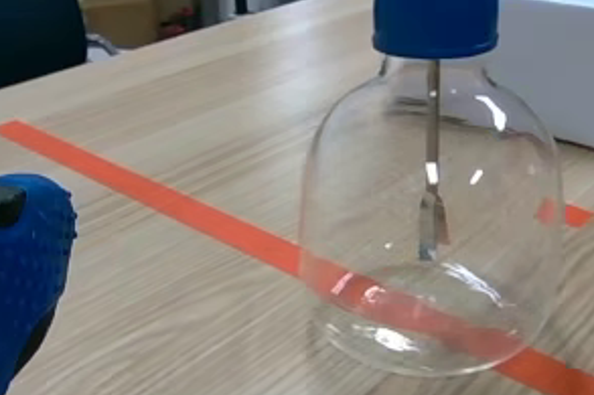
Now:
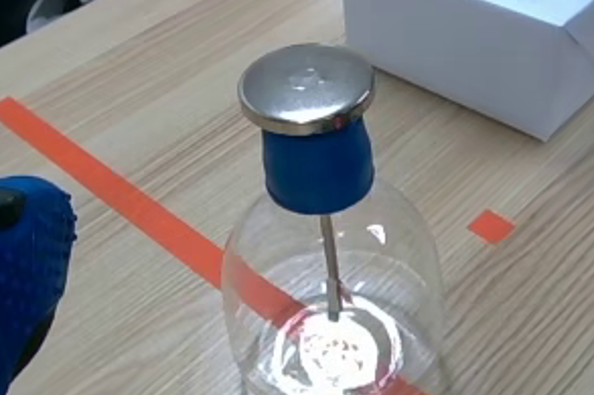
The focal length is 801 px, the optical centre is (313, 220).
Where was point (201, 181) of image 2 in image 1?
[237, 180]
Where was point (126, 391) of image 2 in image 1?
[164, 353]
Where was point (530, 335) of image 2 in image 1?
out of view
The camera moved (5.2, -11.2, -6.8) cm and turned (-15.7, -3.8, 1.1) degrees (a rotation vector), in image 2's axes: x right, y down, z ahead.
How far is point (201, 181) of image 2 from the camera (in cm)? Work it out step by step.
Match in image 1: (237, 180)
Lens distortion: small
Corrected for the turn = (237, 180) rotated by (15.7, 3.8, -1.1) degrees = (285, -47)
Shift in y = -47 - 181 = -228 px
Pixels from centre = -47 - 220 = -267 px
Depth = (focal length * move down - pixels from centre * move ahead) / shift = (801 * (-11.2) - (-267) * (-6.8)) / (-228) = (-8971.2 - 1815.6) / (-228) = -10786.8 / (-228) = 47.3 cm
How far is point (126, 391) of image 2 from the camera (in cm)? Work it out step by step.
Match in image 1: (164, 353)
Lens distortion: small
Corrected for the turn = (164, 353) rotated by (15.7, 3.8, -1.1) degrees = (220, 134)
Shift in y = 134 - 391 = -257 px
Pixels from centre = 134 - 220 = -86 px
Depth = (focal length * move down - pixels from centre * move ahead) / shift = (801 * (-11.2) - (-86) * (-6.8)) / (-257) = (-8971.2 - 584.8) / (-257) = -9556 / (-257) = 37.2 cm
